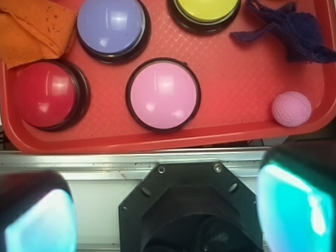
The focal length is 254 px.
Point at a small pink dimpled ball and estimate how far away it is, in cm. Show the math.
Position in the image: (292, 108)
Opposite edges: (283, 92), (299, 125)
Apparent size = sqrt((299 - 283)^2 + (125 - 92)^2) = 37 px
True size ≈ 4.1 cm
Distance = focal length * true size / apparent size = 254 * 4.1 / 37 = 28.1 cm
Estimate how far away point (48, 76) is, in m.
0.272
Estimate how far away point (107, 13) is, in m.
0.274
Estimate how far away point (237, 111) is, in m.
0.307
